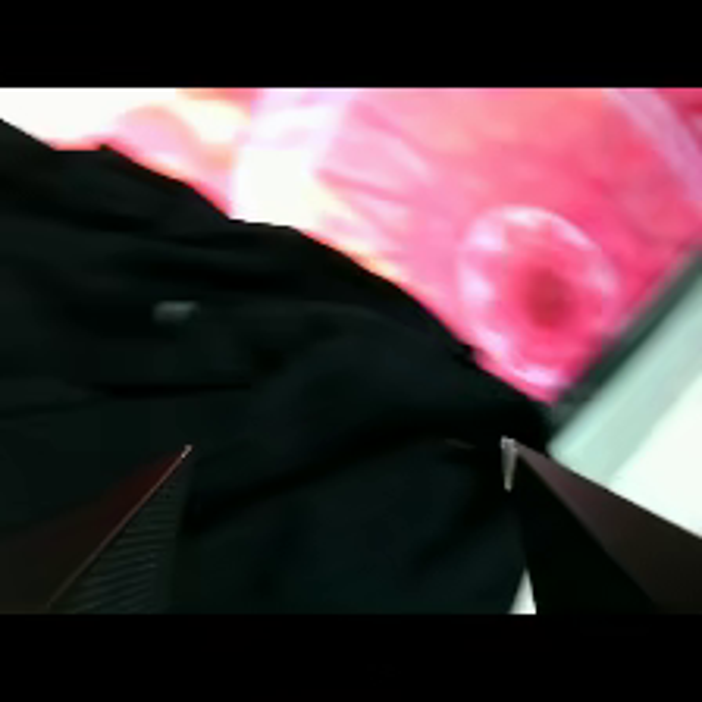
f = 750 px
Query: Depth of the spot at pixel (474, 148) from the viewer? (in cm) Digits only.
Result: 48
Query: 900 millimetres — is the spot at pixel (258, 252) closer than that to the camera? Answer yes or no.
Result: yes
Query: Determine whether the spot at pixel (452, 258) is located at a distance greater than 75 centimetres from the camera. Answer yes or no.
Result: no
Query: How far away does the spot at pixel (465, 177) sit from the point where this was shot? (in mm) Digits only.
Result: 477
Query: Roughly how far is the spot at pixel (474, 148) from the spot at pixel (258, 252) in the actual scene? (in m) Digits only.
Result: 0.16
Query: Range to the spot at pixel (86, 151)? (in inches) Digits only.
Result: 15
